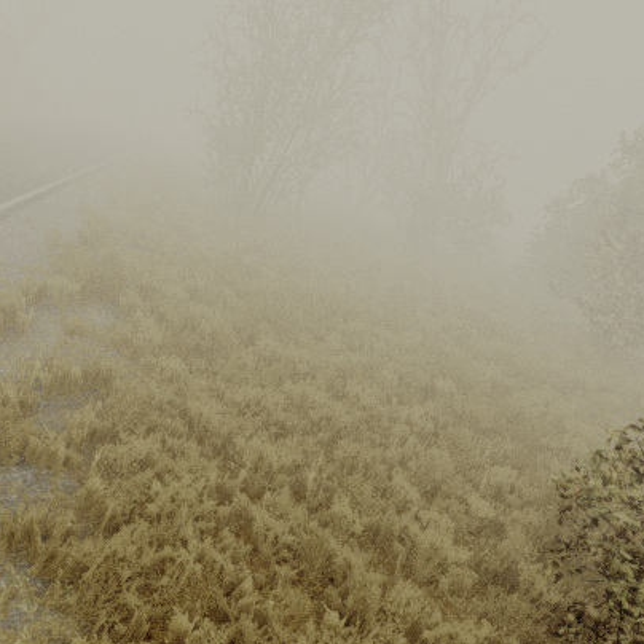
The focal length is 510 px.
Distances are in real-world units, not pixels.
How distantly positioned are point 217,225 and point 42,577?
534 inches

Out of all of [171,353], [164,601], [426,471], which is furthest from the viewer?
[171,353]

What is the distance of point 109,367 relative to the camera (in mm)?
5934

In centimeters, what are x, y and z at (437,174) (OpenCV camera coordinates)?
(542, -697, 2691)

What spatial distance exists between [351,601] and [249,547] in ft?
3.21

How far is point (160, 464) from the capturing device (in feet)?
15.0

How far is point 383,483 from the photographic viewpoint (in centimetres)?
593

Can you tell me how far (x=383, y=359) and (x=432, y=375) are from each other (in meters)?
1.25

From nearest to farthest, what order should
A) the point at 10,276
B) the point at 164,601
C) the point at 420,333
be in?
the point at 164,601
the point at 10,276
the point at 420,333

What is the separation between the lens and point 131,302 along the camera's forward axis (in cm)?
854

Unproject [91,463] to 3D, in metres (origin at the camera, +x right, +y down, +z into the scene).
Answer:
(-2.32, 1.43, 4.76)

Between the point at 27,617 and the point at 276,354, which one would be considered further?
the point at 276,354

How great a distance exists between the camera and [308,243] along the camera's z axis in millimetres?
19269

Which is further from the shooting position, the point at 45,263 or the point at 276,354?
the point at 45,263

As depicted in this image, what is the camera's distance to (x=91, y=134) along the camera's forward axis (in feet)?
112

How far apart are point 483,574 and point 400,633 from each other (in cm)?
169

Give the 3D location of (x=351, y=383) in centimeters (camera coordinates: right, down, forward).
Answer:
(41, 94, 759)

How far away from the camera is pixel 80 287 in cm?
817

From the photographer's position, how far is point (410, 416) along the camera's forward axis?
7730 mm

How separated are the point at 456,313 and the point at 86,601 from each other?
13129 mm

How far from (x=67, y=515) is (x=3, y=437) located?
95 centimetres

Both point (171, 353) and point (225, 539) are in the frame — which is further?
point (171, 353)
